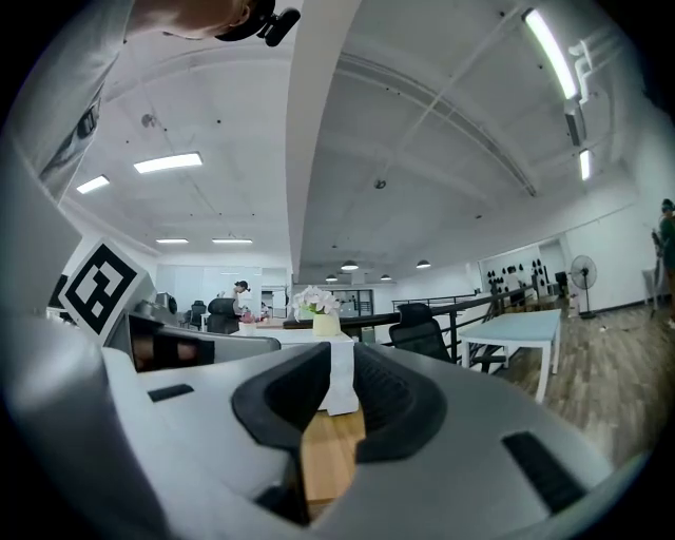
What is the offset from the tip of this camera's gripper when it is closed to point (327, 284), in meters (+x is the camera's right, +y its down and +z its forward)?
(-0.638, 0.687, 6.457)

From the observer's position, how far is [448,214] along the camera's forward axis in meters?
3.359

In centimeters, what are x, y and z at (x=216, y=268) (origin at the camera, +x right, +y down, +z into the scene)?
(-410.2, 6.6, 441.0)

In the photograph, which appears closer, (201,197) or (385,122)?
(385,122)

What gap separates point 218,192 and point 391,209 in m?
3.472

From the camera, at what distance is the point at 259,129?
1.556m

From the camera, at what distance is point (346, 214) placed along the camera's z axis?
338.6cm

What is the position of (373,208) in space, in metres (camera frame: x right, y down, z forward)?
(0.640, -1.209, 3.187)

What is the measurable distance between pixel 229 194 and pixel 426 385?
358.9 centimetres

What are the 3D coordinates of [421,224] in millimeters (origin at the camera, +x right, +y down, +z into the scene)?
(1966, -1064, 3722)

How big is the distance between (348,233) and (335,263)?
2.016 meters

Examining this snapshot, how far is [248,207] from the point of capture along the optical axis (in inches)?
115.50

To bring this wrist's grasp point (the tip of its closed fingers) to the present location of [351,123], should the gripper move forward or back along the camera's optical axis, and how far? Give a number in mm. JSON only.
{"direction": "forward", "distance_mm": 1497}

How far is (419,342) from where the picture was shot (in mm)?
1002

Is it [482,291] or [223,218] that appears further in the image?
[482,291]

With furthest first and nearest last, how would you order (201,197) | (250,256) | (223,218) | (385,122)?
(250,256) → (223,218) → (201,197) → (385,122)

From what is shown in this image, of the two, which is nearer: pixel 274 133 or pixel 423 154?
pixel 274 133

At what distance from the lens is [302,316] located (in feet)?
1.769

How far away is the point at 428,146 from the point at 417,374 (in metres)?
2.800

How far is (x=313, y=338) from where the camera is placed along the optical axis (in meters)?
0.499

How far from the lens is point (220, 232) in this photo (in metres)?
3.604

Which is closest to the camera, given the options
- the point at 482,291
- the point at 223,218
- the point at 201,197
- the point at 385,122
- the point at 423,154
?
the point at 385,122

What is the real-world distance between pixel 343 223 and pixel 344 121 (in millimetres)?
2176

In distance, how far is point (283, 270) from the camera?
5429 mm

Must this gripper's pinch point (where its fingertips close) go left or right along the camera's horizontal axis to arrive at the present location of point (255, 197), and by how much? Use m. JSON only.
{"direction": "left", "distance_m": 1.674}

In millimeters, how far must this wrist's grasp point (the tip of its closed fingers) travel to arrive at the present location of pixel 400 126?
2492

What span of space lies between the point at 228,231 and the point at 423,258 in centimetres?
600.4
